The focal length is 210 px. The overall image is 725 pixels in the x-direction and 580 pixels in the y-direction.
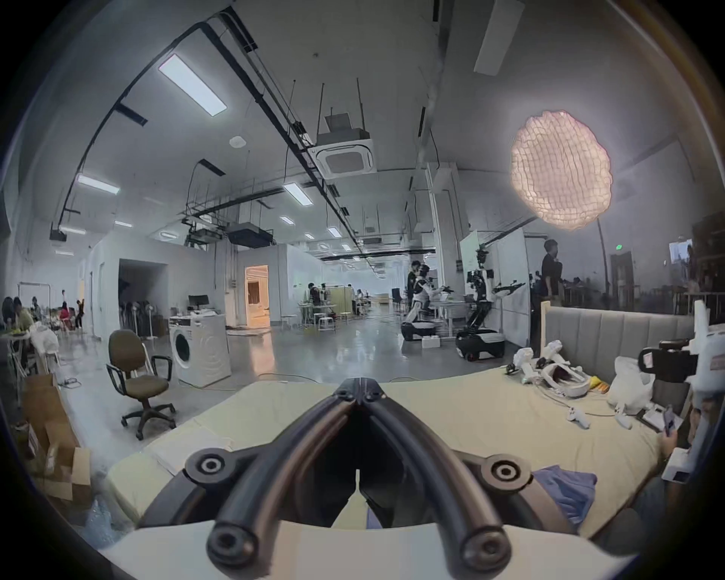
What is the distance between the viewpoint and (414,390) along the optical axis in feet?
3.402

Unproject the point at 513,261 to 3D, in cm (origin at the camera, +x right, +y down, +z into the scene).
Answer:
(229.9, -45.4, 273.0)

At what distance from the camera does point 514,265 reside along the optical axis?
2715 millimetres

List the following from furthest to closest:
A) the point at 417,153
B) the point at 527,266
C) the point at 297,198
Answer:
the point at 417,153 > the point at 297,198 > the point at 527,266

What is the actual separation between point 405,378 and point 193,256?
25.329 feet

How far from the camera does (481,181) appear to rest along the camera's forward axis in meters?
6.342

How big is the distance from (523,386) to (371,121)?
19.029 feet

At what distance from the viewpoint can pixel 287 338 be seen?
5.313 m

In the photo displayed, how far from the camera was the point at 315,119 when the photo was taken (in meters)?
3.945

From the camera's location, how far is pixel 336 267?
806.6cm

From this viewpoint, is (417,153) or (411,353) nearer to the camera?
(411,353)

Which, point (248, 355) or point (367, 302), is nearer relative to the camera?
point (248, 355)

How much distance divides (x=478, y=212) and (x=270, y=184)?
7.396 m

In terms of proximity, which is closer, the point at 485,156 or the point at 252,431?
the point at 252,431

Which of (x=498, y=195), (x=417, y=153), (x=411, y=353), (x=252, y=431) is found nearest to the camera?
(x=252, y=431)

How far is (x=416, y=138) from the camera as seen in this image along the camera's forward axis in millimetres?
4816

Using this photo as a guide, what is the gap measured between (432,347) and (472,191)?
20.129 feet

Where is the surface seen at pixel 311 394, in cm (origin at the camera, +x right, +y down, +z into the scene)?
(-27.8, 56.3, 105.2)

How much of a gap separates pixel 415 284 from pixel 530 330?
235.1cm

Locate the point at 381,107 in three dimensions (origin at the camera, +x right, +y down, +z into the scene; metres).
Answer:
(0.432, -4.201, 3.709)

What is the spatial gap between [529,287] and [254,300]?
794.1cm

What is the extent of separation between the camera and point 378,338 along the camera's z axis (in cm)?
475.0

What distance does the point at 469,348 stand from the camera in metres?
2.578
